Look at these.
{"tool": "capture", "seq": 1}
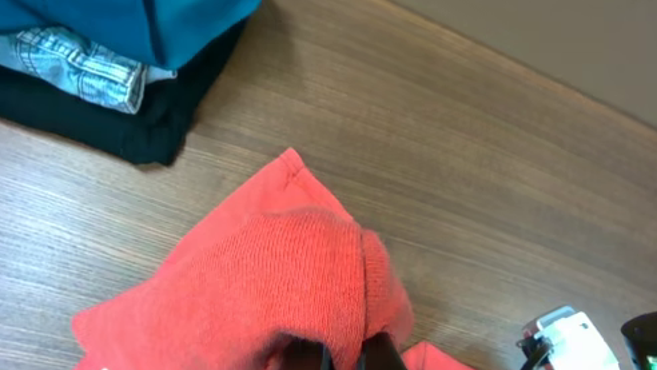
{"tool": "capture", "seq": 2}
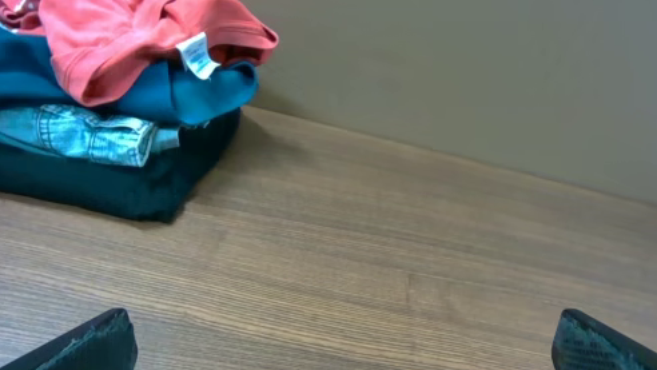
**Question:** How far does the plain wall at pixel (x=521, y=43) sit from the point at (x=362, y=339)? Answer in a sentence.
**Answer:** It's about 42.9 cm.

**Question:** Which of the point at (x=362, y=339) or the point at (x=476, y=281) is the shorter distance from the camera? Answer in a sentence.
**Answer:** The nearer one is the point at (x=362, y=339).

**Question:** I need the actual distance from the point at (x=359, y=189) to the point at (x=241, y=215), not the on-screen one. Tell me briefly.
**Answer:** 14.6 cm

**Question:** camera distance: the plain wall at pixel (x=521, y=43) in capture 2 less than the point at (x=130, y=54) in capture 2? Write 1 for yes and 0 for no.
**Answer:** 0

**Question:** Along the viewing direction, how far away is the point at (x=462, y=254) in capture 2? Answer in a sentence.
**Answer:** The point at (x=462, y=254) in capture 2 sits about 42.9 cm away.

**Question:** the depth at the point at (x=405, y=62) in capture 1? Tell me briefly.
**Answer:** Roughly 49.5 cm from the viewpoint.

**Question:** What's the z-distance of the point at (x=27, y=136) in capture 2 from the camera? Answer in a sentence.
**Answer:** It's about 36.5 cm away.

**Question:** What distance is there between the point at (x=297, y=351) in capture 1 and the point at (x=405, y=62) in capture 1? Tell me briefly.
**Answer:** roughly 46.4 cm

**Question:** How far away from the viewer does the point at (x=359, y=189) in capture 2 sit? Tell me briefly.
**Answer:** 49.0 cm from the camera.

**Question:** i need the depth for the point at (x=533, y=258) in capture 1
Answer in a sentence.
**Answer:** The point at (x=533, y=258) in capture 1 sits about 46.2 cm away.

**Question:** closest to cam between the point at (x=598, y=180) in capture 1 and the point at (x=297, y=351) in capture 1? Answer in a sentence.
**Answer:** The point at (x=297, y=351) in capture 1 sits closer.

